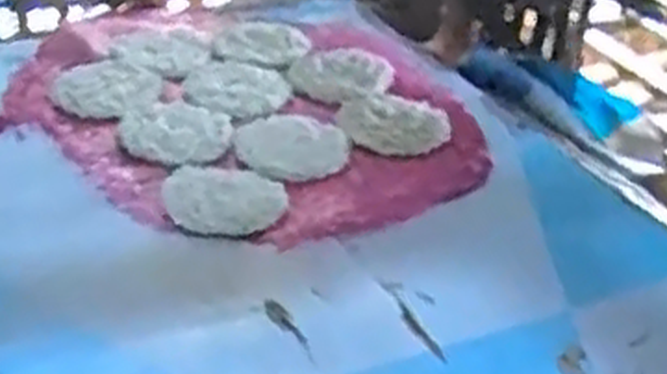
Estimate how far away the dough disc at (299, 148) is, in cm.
79.8
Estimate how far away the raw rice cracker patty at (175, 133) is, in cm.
79.8
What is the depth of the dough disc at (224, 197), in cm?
74.2
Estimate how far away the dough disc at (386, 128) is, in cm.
83.8
